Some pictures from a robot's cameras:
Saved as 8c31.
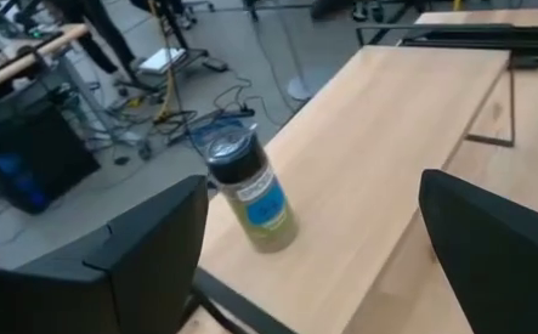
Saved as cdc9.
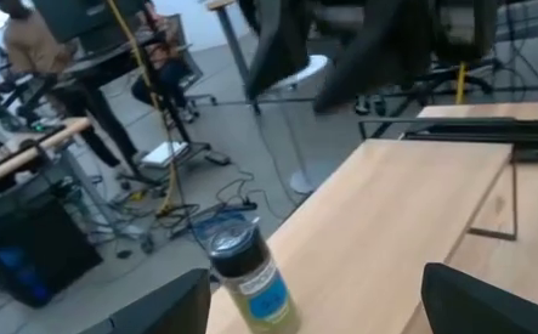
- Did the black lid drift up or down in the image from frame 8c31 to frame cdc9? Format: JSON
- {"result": "down"}
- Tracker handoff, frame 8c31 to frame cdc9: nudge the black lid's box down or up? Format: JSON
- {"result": "down"}
